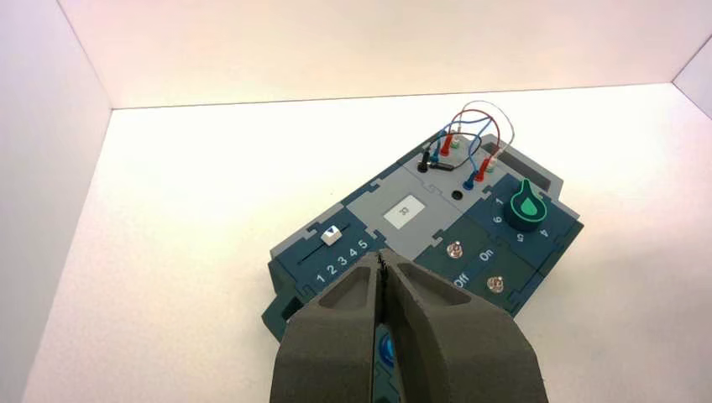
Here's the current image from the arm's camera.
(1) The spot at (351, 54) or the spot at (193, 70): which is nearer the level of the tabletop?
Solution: The spot at (193, 70) is lower.
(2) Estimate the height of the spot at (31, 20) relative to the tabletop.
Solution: Its height is 7.3 inches.
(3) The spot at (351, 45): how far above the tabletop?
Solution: Its height is 4.0 inches.
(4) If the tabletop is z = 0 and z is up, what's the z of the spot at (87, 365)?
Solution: It's 0.0 inches up.
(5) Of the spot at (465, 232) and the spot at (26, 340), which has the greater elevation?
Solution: The spot at (465, 232) is higher.
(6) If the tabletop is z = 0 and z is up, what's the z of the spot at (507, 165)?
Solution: It's 3.4 inches up.
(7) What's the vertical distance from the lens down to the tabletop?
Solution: The camera is at 17.1 inches.
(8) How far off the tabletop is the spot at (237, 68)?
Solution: Its height is 2.7 inches.
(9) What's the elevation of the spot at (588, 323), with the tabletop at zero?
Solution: It's 0.0 inches up.
